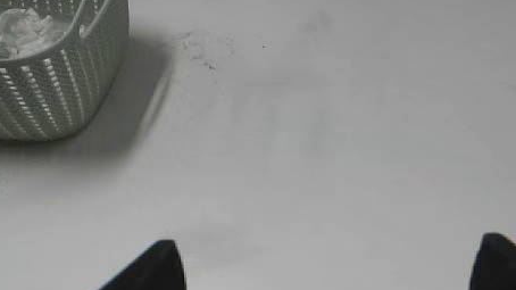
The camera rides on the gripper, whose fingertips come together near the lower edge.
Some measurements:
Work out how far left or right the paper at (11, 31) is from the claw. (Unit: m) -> 0.230 meters left.
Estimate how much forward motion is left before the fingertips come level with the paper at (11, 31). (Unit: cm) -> Roughly 32.5 centimeters.
